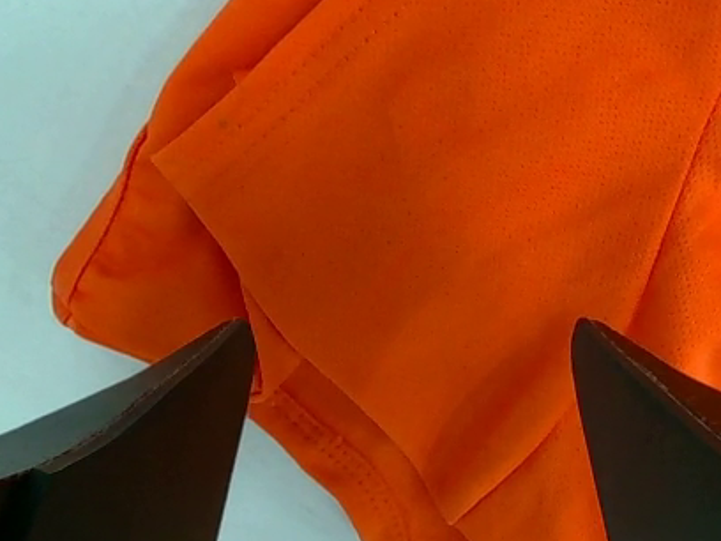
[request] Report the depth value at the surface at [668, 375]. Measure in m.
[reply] 0.106 m
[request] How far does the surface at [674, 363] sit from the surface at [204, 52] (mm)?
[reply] 140 mm
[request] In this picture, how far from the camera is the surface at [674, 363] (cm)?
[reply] 16.7 cm
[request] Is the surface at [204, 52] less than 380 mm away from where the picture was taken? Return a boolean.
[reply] true
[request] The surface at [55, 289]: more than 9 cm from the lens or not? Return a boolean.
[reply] true
